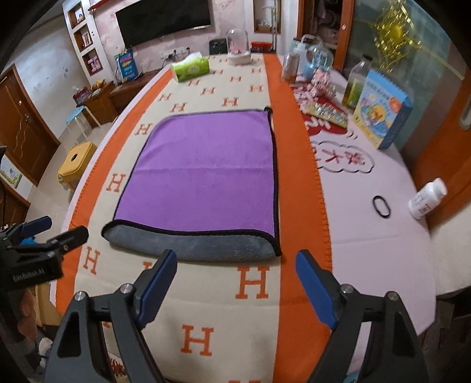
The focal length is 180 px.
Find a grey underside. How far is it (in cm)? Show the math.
Pixel: (226, 247)
Edge pixels: (188, 260), (190, 235)
Apparent span = √((190 - 188)² + (260 - 235)²) = 25 px
Actual span ≈ 3.6 cm
Distance = focal length · actual span / apparent span = 180 · 3.6 / 25 = 25.9 cm
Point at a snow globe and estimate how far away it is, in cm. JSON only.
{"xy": [244, 56], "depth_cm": 57.0}
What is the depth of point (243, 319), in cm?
20.5
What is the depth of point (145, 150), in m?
0.359
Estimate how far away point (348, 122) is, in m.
0.392
